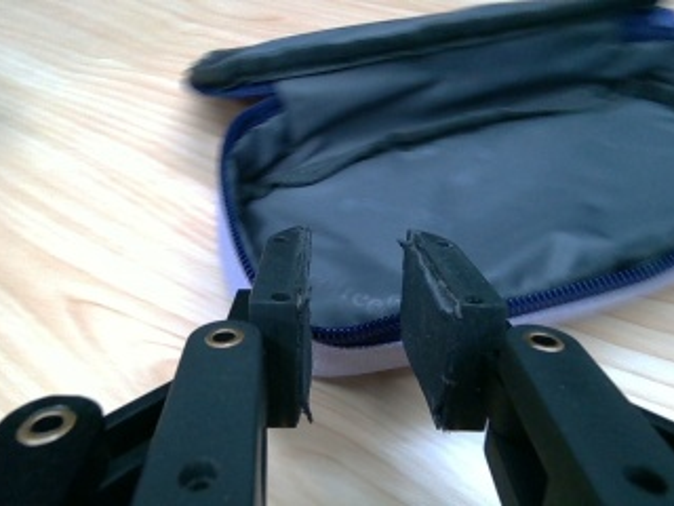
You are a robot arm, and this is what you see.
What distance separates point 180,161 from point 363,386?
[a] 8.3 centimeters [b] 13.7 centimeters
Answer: [b]
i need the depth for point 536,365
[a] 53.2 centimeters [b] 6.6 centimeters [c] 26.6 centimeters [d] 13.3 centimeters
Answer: [b]
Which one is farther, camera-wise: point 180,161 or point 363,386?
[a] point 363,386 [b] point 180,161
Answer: [b]
